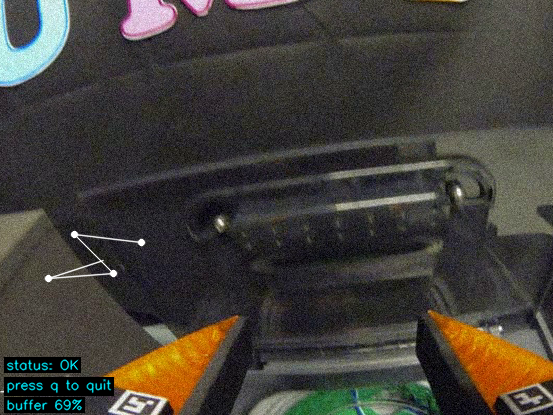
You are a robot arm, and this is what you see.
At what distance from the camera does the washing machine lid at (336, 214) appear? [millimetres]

~210 mm

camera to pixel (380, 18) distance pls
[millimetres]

~500 mm

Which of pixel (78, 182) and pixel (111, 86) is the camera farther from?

pixel (78, 182)

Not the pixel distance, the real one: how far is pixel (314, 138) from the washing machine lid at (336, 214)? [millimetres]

~482 mm

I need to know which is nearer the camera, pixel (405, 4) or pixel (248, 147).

pixel (405, 4)

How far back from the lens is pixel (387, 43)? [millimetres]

~528 mm

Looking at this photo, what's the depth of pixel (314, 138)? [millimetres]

~662 mm

